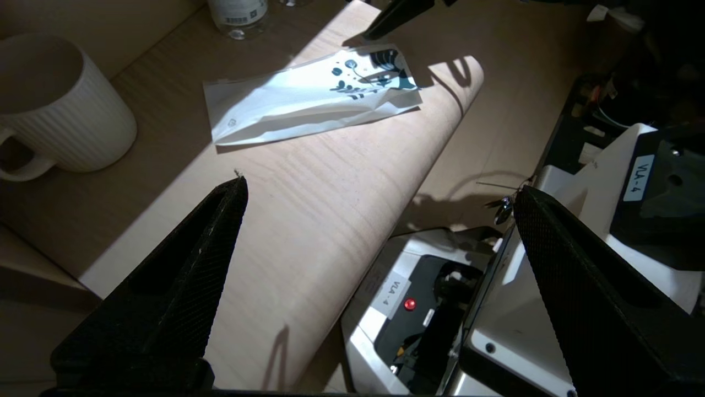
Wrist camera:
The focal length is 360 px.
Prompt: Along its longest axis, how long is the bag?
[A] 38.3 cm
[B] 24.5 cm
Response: B

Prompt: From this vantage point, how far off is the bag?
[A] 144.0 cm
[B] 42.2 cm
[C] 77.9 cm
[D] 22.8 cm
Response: B

